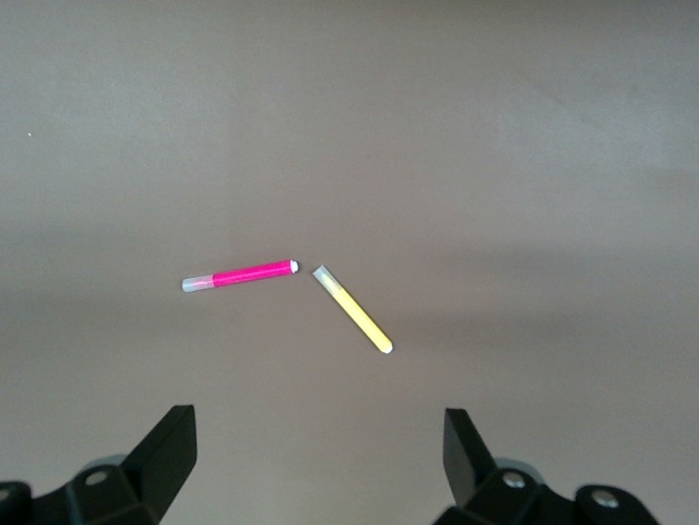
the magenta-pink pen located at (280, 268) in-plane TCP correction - Left: 6.8 centimetres / up: 1.8 centimetres
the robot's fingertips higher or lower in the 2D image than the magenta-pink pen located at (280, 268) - Lower
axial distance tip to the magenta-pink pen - 32.4 centimetres
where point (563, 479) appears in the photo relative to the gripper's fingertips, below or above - Below
